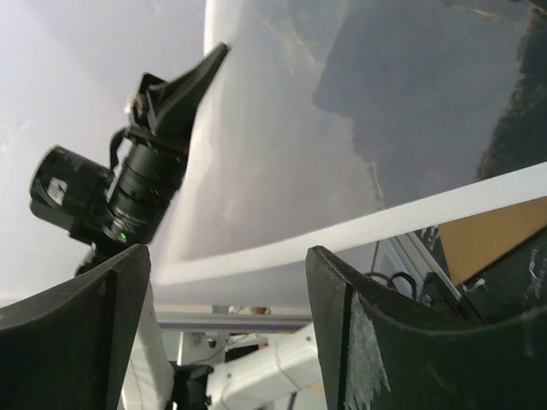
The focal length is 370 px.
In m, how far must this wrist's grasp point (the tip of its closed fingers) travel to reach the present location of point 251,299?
0.70

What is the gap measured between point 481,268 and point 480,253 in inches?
0.67

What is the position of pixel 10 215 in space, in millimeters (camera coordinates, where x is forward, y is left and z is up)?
(694, 524, -21)

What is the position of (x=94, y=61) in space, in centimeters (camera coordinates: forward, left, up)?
(58.3, 29.3, 23.4)

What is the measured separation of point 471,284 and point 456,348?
455 millimetres

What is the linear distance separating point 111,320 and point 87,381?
0.02 metres

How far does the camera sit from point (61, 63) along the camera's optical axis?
581mm

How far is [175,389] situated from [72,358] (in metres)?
0.47

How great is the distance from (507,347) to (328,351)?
74 mm

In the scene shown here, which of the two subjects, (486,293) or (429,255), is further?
(429,255)

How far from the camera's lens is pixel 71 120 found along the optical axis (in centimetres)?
62.1

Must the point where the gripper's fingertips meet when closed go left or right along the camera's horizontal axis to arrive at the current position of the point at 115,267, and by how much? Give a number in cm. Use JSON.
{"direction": "left", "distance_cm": 2.8}

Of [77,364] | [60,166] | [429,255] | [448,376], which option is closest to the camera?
[448,376]

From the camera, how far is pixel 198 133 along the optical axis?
303 millimetres

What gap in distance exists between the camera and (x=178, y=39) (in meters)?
0.58

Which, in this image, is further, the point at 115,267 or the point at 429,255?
the point at 429,255

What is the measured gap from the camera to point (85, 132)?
63.1 cm

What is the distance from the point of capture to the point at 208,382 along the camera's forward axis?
1.599 feet

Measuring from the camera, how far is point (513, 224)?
376mm

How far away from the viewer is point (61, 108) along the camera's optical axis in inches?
24.08

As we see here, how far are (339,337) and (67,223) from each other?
32.0 centimetres

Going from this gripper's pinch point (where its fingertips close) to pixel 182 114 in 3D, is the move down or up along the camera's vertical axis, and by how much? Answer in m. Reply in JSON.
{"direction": "up", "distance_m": 0.095}

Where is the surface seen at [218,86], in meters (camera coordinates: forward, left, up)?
(0.288, 0.044, 0.093)

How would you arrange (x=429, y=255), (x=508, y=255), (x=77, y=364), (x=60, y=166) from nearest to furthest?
(x=77, y=364), (x=60, y=166), (x=508, y=255), (x=429, y=255)

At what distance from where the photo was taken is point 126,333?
116 mm

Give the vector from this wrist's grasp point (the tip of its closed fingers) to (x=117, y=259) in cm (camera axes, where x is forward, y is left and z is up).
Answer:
(-2.8, 3.3, 0.1)
